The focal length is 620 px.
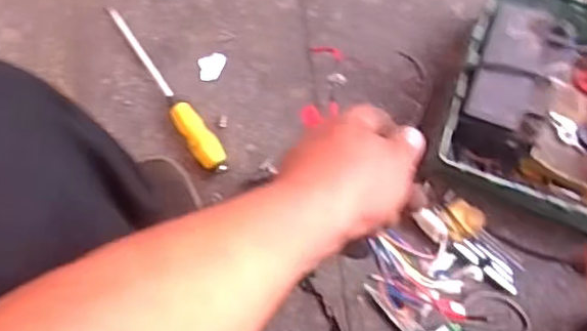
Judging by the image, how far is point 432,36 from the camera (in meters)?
0.829

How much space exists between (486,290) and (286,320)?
23.0 cm

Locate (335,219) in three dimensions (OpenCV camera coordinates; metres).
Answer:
(0.022, 0.030, 0.371)

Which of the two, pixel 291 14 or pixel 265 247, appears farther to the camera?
pixel 291 14

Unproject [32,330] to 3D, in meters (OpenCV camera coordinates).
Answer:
(-0.096, 0.061, 0.222)

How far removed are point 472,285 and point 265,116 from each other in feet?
0.998

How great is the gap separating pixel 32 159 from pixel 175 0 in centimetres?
54.8

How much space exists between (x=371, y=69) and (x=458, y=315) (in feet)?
1.079

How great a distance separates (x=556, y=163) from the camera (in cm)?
76.9

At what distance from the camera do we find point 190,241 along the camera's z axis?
30.4 cm

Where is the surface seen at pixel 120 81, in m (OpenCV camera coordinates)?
(-0.219, -0.105, 0.757)

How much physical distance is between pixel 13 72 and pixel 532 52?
0.586 metres

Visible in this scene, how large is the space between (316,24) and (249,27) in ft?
0.288

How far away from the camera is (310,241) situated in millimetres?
357

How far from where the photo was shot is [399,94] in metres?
0.809

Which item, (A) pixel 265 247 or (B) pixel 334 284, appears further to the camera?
(B) pixel 334 284

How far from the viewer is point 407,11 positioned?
834mm

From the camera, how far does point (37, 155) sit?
284mm

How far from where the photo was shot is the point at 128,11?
2.546 ft

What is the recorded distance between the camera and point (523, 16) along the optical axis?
2.440 feet
